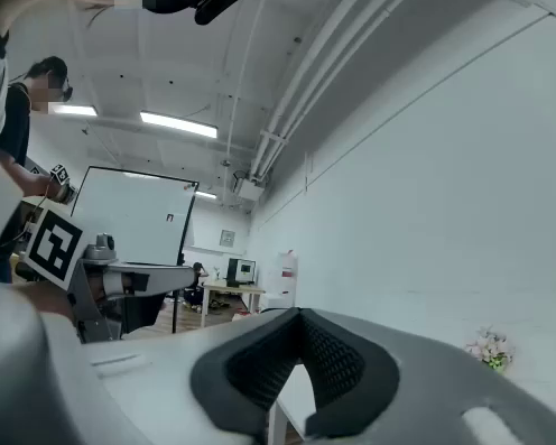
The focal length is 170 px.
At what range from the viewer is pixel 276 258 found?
176.9cm

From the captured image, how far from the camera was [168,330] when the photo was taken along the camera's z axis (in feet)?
6.980

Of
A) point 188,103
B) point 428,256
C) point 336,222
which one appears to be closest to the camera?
point 428,256

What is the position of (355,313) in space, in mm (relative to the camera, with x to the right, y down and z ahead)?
(456, 549, 870)

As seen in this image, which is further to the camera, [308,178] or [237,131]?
[237,131]

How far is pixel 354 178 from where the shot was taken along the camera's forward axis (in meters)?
1.159

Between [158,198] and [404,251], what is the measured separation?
5.405 ft

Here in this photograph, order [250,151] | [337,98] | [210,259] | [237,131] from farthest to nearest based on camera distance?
[210,259]
[250,151]
[237,131]
[337,98]

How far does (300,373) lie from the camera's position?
0.487 m

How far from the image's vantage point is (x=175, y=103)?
7.972 feet

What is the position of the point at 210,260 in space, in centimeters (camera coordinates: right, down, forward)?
(-217.2, 119.2, 523.4)

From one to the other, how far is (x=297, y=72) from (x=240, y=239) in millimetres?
4992

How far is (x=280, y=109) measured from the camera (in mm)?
1605

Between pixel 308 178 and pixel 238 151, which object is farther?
pixel 238 151

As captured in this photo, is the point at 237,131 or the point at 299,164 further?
the point at 237,131

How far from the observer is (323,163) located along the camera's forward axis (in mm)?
1700

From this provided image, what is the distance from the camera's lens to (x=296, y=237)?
6.427 feet

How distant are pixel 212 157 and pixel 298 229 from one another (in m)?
3.039

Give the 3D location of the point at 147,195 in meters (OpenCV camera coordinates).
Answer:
(-1.025, -0.212, 1.184)

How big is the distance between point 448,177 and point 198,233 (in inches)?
229.68

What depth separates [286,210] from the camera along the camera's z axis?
250.0cm

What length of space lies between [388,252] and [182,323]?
10.522ft

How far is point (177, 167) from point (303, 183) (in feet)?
12.867
